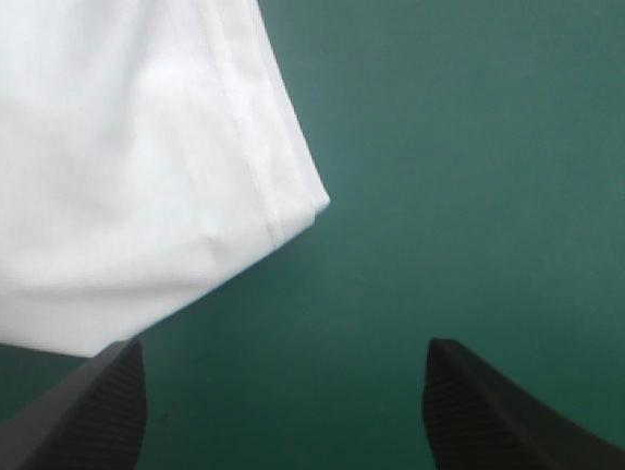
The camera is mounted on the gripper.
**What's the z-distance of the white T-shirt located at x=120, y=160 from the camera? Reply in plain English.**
As far as I can tell, the white T-shirt is 225 mm from the camera.

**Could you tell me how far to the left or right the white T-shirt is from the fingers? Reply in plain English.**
Relative to the jaws, the side-to-side position of the white T-shirt is 66 mm to the left.

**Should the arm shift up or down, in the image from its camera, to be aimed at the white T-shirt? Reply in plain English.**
To point right at the white T-shirt, the image-frame shift for the gripper is up.

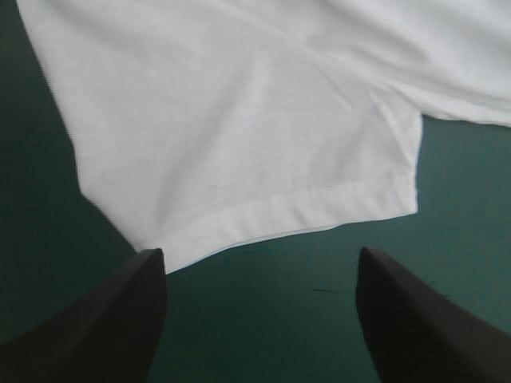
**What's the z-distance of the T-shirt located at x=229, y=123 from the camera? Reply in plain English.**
As far as I can tell, the T-shirt is 232 mm from the camera.

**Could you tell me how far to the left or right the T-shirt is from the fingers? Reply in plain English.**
Relative to the jaws, the side-to-side position of the T-shirt is 17 mm to the left.

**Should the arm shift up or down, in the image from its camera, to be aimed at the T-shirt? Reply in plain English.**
To point right at the T-shirt, the image-frame shift for the gripper is up.

